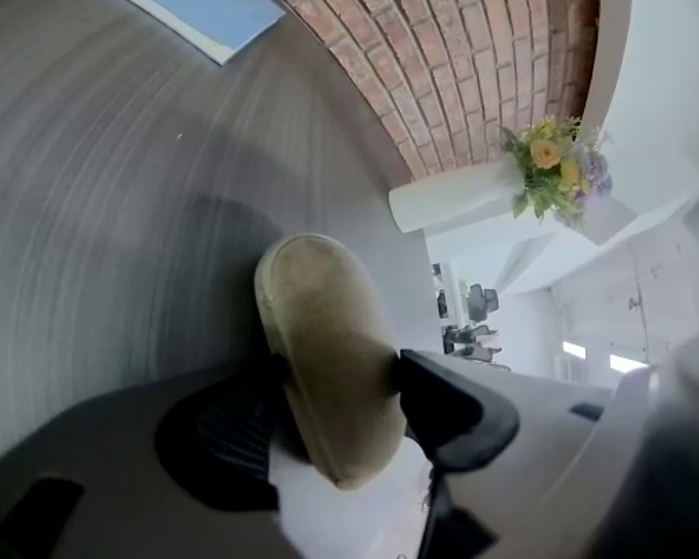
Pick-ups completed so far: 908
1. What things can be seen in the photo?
A tan rounded object, black gripper fingers, a flower arrangement, a brick wall, a grey surface, a blue and white flat item, dark chairs and ceiling lights.
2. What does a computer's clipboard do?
It temporarily holds copied or cut data so that it can be pasted somewhere else.
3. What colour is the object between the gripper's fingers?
It is tan.
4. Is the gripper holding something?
Yes, the gripper has an object between its black fingers.
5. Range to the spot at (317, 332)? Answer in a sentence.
From the look of it, the spot at (317, 332) is 8.9 cm from the camera.
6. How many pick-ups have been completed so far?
So far, 908 pick-ups have been completed.
